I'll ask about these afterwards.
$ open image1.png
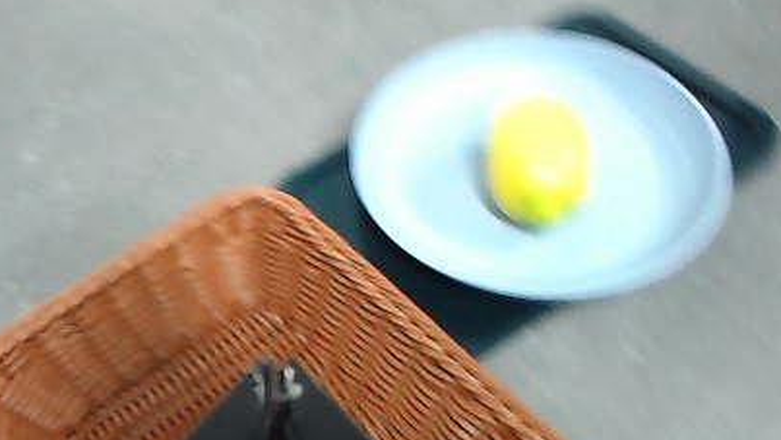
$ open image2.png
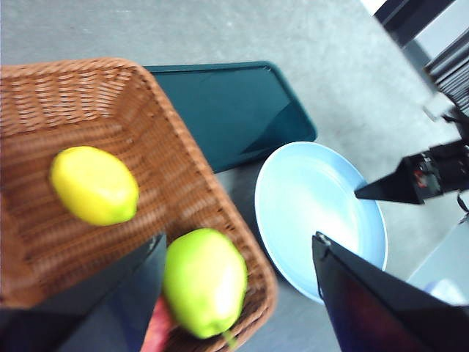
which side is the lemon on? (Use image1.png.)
right
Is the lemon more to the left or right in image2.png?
left
